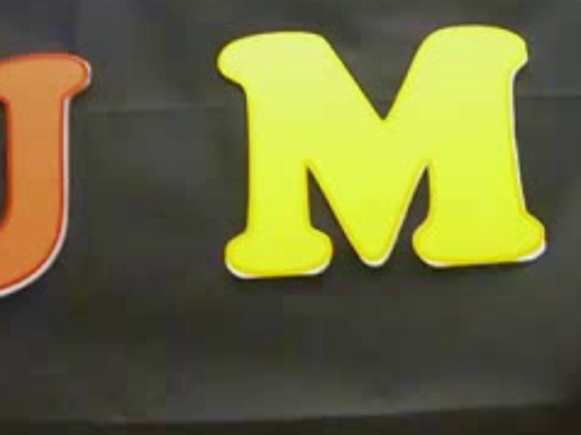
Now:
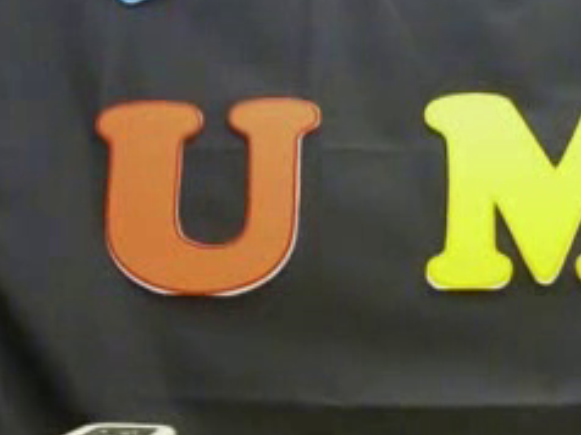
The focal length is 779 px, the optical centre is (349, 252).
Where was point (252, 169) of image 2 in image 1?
[13, 142]
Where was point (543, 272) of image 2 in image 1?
[371, 250]
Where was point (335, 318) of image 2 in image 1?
[122, 319]
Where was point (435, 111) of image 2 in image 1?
[232, 57]
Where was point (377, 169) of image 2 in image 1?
[162, 133]
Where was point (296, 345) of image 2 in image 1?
[78, 353]
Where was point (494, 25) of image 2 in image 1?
out of view
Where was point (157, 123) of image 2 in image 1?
out of view
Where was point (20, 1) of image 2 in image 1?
out of view
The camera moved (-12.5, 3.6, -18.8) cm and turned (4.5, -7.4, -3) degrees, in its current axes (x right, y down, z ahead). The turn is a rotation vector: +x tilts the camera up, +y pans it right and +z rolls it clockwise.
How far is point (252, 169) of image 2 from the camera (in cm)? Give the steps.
Match in image 1: (13, 142)
Lens distortion: too large to triangulate
Estimated depth ~ 100.2 cm
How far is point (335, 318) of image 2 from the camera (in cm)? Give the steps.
Match in image 1: (122, 319)
Lens distortion: too large to triangulate
Estimated depth ~ 96.9 cm
